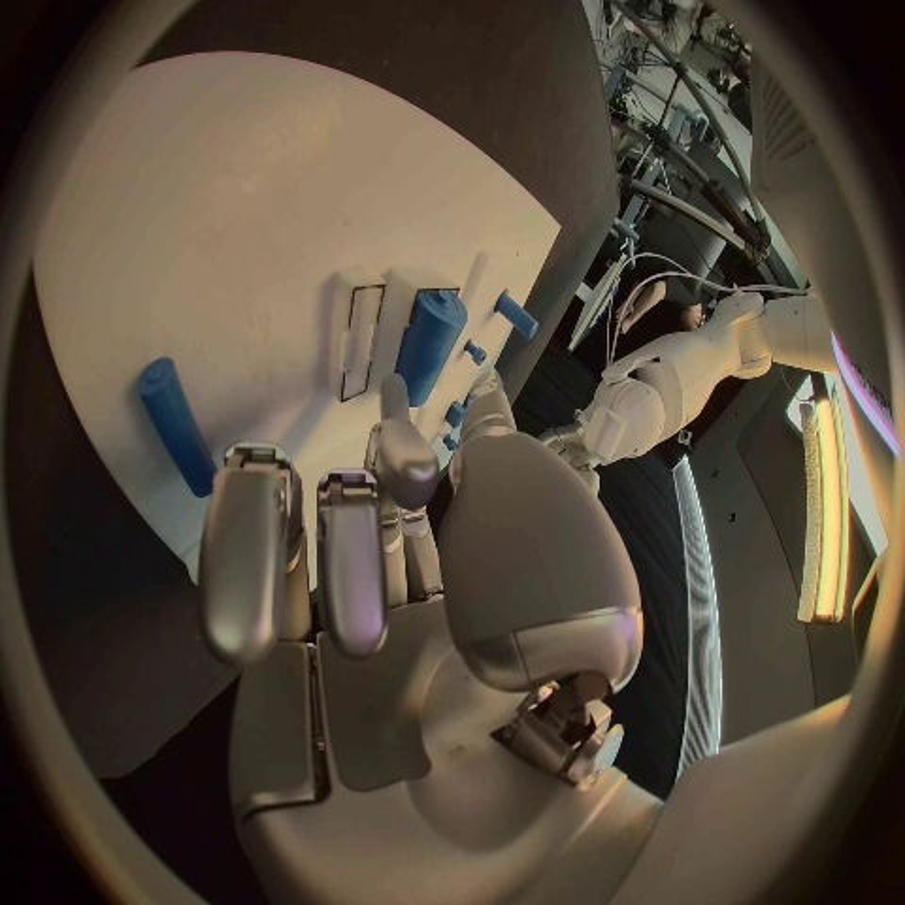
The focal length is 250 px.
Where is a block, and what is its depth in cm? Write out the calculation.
Pixel: (430, 344)
Edge pixels: (402, 337), (452, 354)
Span in pixels = √((452 − 402)² + (354 − 337)²) = 53 px
Physical span ≈ 3.0 cm
Depth = focal length × physical span / span in pixels = 250 × 3.0 / 53 = 14.2 cm
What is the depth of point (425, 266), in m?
0.135
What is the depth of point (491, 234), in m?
0.162
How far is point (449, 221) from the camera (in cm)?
12.6
